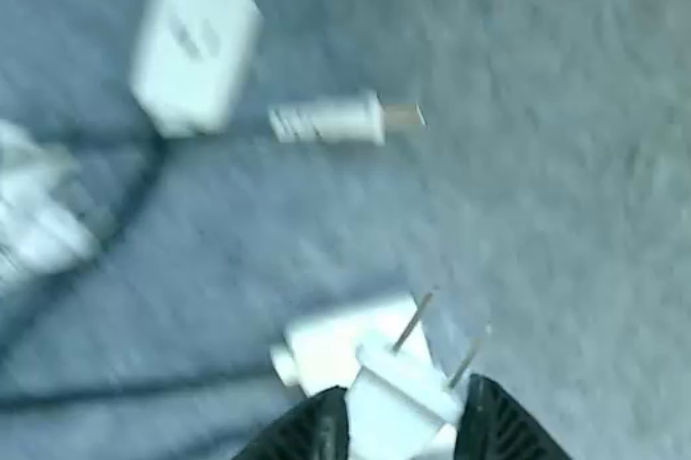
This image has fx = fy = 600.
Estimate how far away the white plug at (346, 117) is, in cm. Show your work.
Actual size ≈ 5.6 cm
Edge pixels: (269, 116), (423, 118)
Size in pixels = √((423 − 269)² + (118 − 116)²) = 154 px
Distance from the camera = focal length × actual size ÷ size in pixels = 600 × 5.6 ÷ 154 = 21.8 cm
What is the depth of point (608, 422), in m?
0.256
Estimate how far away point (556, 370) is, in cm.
25.0
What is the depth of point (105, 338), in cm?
22.1
